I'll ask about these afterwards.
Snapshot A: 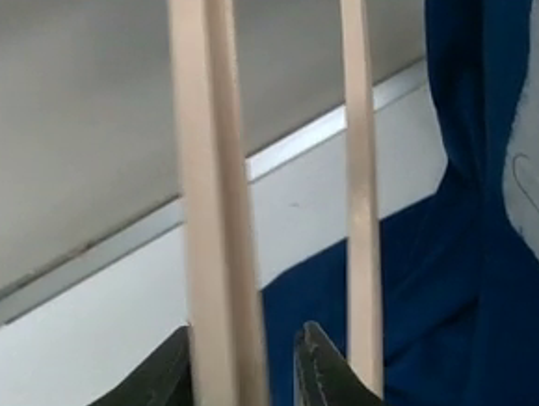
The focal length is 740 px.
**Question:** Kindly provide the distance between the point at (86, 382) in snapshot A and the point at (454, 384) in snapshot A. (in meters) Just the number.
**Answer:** 0.270

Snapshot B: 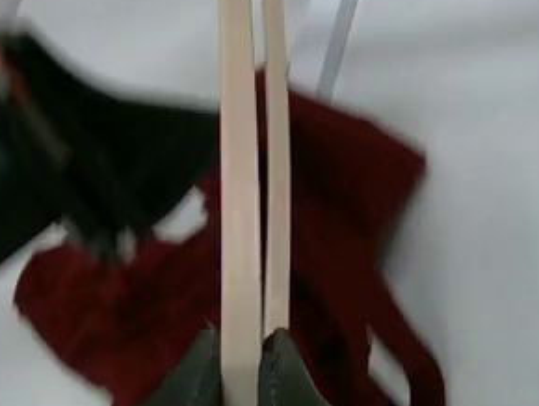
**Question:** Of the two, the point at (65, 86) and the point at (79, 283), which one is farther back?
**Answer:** point at (79, 283)

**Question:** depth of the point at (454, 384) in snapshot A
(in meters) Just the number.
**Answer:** 0.444

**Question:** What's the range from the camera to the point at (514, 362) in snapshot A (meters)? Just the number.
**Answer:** 0.432

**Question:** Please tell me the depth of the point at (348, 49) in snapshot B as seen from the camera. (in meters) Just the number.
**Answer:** 0.548

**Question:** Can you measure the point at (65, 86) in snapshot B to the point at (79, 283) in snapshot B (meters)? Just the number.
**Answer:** 0.305

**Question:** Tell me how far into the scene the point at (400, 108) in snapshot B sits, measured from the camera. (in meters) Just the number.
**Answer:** 0.495

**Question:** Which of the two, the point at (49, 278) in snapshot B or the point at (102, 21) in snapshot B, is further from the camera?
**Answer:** point at (102, 21) in snapshot B

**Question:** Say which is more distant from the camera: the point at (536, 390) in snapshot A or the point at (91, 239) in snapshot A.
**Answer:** point at (91, 239) in snapshot A

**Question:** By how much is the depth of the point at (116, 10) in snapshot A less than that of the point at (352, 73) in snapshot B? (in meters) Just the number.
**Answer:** 0.070

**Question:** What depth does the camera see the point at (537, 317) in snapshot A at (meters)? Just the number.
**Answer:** 0.434

